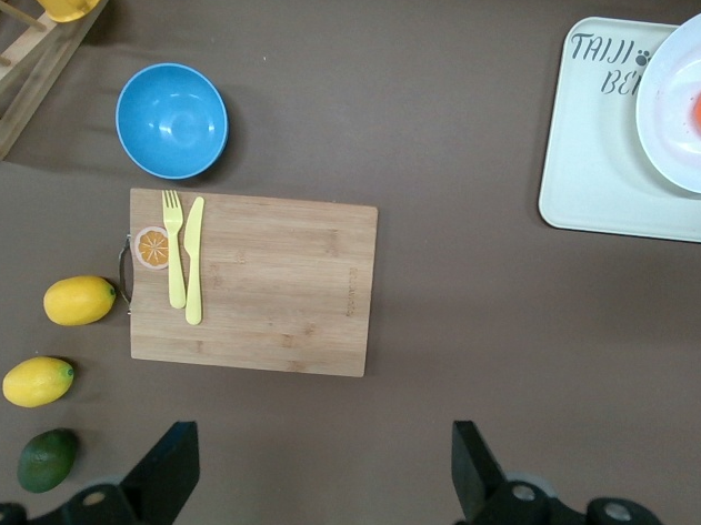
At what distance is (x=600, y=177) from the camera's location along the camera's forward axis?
0.569 meters

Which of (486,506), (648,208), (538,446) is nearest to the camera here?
(486,506)

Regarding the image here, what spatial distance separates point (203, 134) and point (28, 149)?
24.2 centimetres

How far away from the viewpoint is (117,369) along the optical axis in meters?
0.614

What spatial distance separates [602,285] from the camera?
1.932ft

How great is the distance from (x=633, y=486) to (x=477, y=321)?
0.350m

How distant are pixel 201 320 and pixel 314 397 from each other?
0.193 m

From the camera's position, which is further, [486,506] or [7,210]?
[7,210]

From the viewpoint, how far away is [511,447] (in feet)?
2.040

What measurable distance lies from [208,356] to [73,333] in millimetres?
197

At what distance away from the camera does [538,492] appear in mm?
102

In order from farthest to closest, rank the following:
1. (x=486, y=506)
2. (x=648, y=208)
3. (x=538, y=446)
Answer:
(x=538, y=446), (x=648, y=208), (x=486, y=506)

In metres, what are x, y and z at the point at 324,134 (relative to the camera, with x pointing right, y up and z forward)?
(-0.034, 0.168, 0.568)

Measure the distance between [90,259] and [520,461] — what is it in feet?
2.227

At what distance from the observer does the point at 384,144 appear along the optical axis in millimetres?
569

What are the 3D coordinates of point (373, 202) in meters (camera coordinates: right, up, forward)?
(0.031, 0.080, 0.579)

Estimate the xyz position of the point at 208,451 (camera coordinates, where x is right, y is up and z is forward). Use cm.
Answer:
(-21.0, -27.8, 62.9)

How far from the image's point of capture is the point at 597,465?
2.042 feet

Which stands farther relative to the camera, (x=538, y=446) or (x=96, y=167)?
(x=538, y=446)

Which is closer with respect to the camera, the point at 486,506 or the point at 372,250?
the point at 486,506

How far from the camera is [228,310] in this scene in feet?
1.931

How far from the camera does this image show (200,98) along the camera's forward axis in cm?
54.2

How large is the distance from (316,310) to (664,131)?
51.8 centimetres
